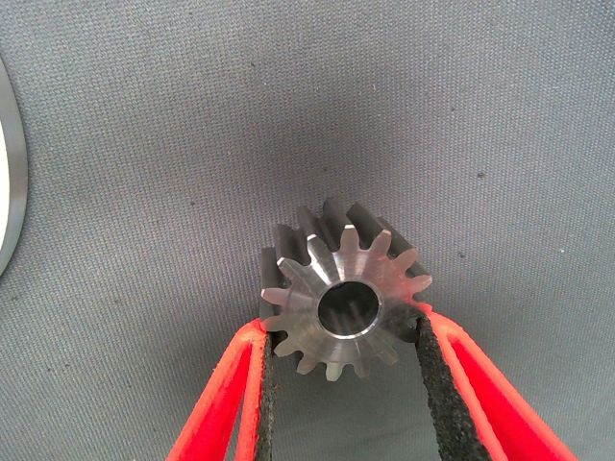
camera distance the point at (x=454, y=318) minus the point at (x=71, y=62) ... 44 millimeters
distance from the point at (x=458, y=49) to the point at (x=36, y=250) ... 123 millimeters
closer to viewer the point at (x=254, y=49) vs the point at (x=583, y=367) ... the point at (x=254, y=49)
